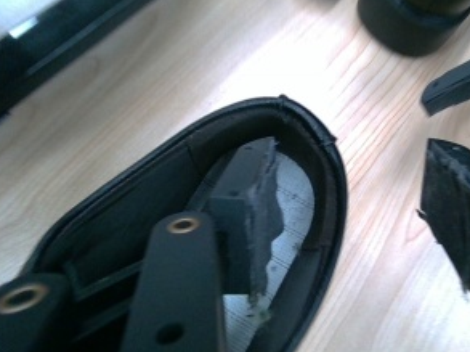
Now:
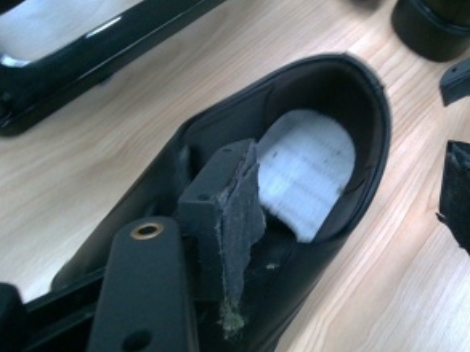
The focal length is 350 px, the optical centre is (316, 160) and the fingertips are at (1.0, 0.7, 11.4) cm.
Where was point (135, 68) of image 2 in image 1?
[41, 98]
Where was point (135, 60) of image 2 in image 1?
[37, 89]
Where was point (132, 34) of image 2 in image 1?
[30, 56]
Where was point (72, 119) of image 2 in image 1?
out of view
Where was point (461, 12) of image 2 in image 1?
[438, 0]
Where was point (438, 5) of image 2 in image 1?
out of view
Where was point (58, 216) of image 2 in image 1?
out of view
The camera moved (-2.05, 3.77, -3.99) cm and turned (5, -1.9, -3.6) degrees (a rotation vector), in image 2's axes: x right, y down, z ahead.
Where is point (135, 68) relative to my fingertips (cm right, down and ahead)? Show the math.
Same point in image 1: (41, 98)
Lens distortion: small
Corrected for the turn = (41, 98) rotated by (-5, 1.9, 3.6) degrees = (66, 114)
Parallax in x = 66 − 135 = -69 px
Pixels from centre = 66 − 316 = -250 px
Depth = (focal length × move right − pixels from centre × move ahead) ÷ parallax = (350 × (-2.05) − (-250) × (-3.99)) ÷ (-69) = (-717.5 − 997.5) ÷ (-69) = -1715 ÷ (-69) = 24.9 cm
Right of the camera ≈ -13.0 cm
Down from the camera ≈ -6.7 cm
From the fingertips = (right, down, depth) − fingertips = (-13.0, -6.7, 24.9) − (1.0, 0.7, 11.4) = (-14.0, -7.4, 13.5) cm
Between the fingers? no
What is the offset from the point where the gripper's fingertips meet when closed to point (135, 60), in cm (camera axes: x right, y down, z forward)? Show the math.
Same point in image 1: (37, 89)
Lens distortion: small
Corrected for the turn = (37, 89) rotated by (-5, 1.9, 3.6) degrees = (63, 105)
Parallax in x = 63 − 135 = -72 px
Pixels from centre = 63 − 316 = -253 px
Depth = (focal length × move right − pixels from centre × move ahead) ÷ parallax = (350 × (-2.05) − (-253) × (-3.99)) ÷ (-72) = (-717.5 − 1009.47) ÷ (-72) = -1726.97 ÷ (-72) = 24.0 cm
Right of the camera ≈ -12.5 cm
Down from the camera ≈ -7.0 cm
From the fingertips = (right, down, depth) − fingertips = (-12.5, -7.0, 24.0) − (1.0, 0.7, 11.4) = (-13.5, -7.7, 12.6) cm
Between the fingers? no
